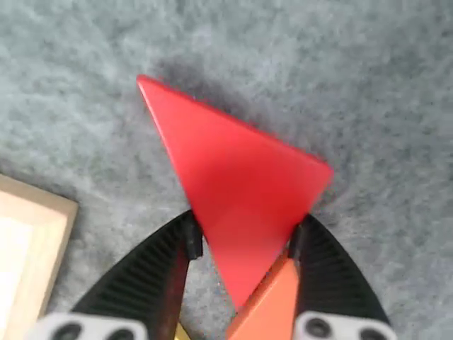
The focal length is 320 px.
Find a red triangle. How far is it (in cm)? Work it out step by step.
Pixel: (233, 177)
Endpoints: (185, 193), (292, 146)
Apparent size = sqrt((292 - 185)^2 + (193 - 146)^2) = 117 px
True size ≈ 3.9 cm
Depth = focal length * true size / apparent size = 320 * 3.9 / 117 = 10.7 cm
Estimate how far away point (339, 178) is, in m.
0.115
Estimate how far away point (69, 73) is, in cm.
10.1
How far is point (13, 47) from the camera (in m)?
0.098
